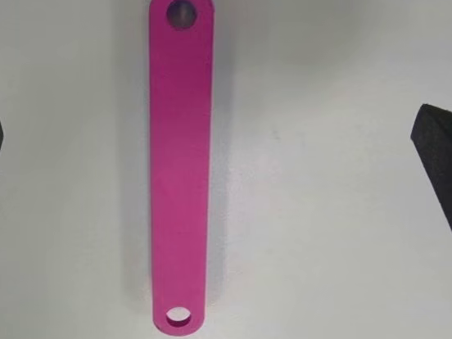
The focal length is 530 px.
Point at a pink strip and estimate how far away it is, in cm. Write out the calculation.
Location: (178, 46)
Edges: (151, 159), (209, 159)
Size in pixels = 209 - 151 = 58 px
Real size ≈ 1.9 cm
Depth = focal length * real size / size in pixels = 530 * 1.9 / 58 = 17.4 cm
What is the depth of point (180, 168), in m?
0.179
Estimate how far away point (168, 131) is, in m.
0.173
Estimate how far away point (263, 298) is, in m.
0.214
